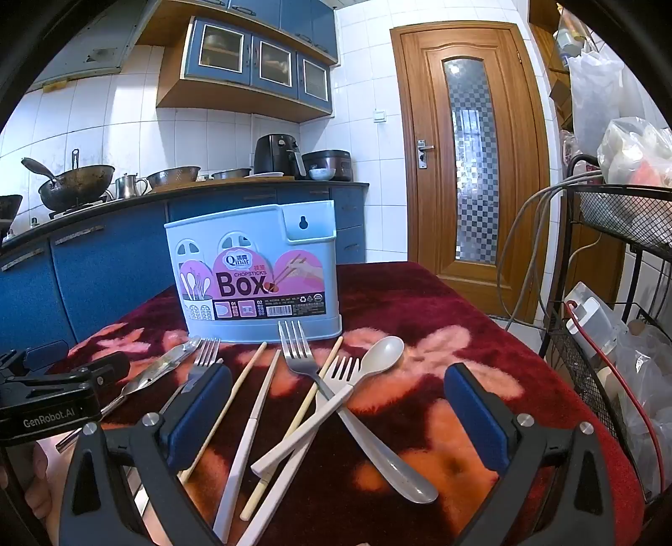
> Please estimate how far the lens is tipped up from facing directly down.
~76 deg.
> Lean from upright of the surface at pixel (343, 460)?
~90 deg.
